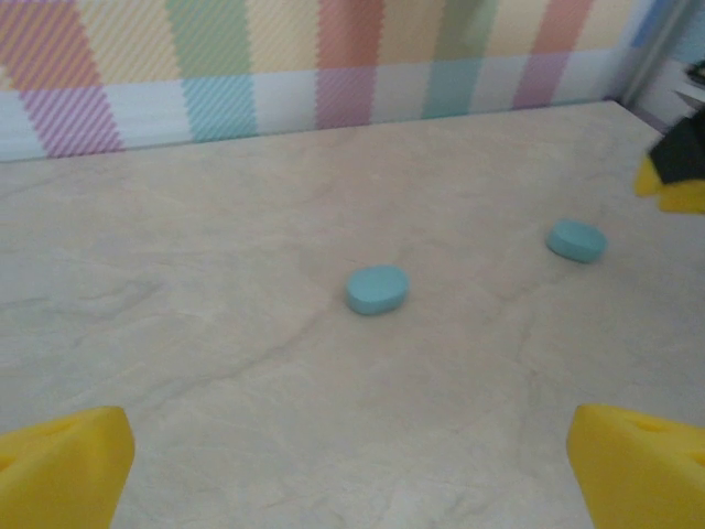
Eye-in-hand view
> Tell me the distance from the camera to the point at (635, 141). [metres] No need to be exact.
approx. 0.68 m
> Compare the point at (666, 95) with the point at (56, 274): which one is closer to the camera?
the point at (56, 274)
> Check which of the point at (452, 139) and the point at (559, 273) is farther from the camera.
the point at (452, 139)
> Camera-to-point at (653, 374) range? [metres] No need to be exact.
approx. 0.39 m
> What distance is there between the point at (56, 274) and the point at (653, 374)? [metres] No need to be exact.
approx. 0.56 m
